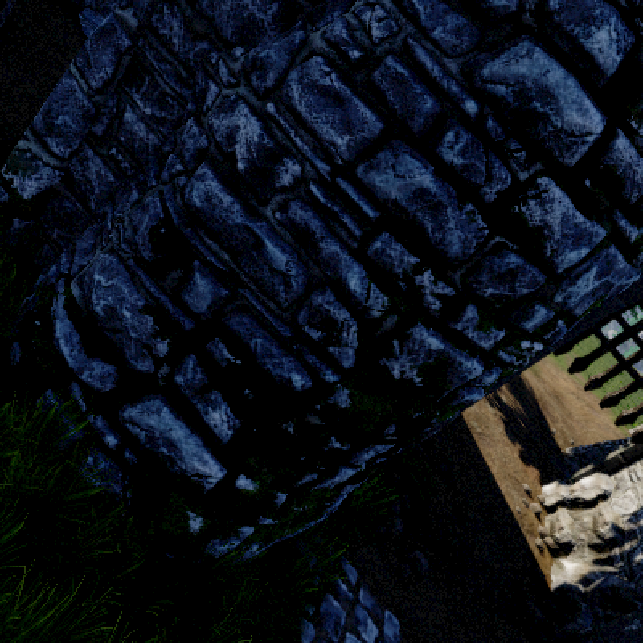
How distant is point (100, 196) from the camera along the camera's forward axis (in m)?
5.37

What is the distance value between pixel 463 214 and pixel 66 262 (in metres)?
4.03

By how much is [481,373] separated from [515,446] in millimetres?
10291

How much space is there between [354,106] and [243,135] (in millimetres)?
920

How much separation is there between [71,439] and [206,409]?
1.27 m

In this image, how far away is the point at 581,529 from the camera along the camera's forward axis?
1130cm

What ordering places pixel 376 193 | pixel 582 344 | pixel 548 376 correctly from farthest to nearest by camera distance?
pixel 582 344 → pixel 548 376 → pixel 376 193

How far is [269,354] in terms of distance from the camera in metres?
4.36

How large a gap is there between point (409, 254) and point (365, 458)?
2.15 m

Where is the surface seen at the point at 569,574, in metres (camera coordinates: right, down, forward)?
(5.05, 5.03, 10.77)

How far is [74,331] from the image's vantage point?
16.3 ft

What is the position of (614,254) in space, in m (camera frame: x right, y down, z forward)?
(2.25, -0.52, 3.72)

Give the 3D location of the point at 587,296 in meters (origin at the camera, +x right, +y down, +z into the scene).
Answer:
(2.14, -0.21, 3.98)

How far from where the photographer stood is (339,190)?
146 inches

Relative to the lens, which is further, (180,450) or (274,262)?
(180,450)

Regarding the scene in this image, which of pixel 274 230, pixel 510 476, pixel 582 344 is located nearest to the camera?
pixel 274 230

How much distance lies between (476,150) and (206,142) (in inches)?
88.2

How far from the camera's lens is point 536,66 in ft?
9.98

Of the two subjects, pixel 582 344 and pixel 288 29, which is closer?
pixel 288 29

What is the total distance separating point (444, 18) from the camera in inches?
127

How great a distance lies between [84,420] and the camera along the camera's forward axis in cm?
503

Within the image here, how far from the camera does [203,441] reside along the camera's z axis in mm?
4852

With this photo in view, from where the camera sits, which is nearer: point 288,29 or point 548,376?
point 288,29
